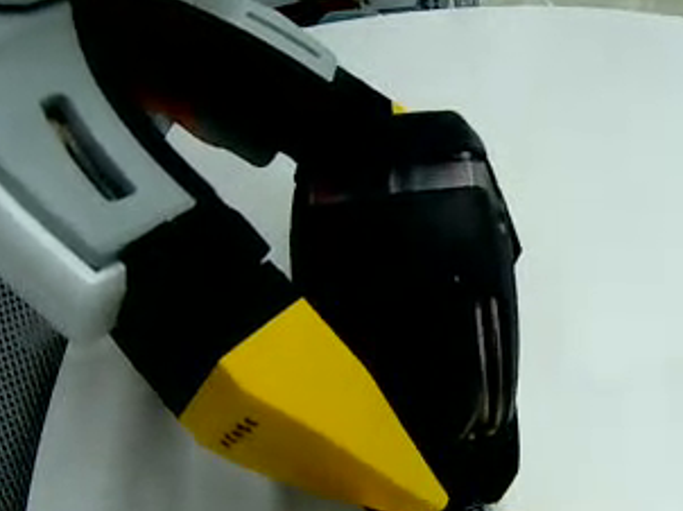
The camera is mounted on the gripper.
**Question:** Find the distance between the point at (457, 28) and the camera.
**Answer:** 36.1 cm.

**Question:** Nearer to camera: the point at (634, 125), or the point at (505, 283)?
**Answer:** The point at (505, 283).

**Question:** what is distance of the point at (559, 227) to the camera
**Answer:** 18.3 cm.

**Question:** Answer this for the image: the point at (632, 451) closer to the camera than the point at (292, 437)? Answer yes or no.
**Answer:** No.

**Question:** I'd like the distance from the camera to the point at (87, 139).
**Answer:** 7.4 cm.

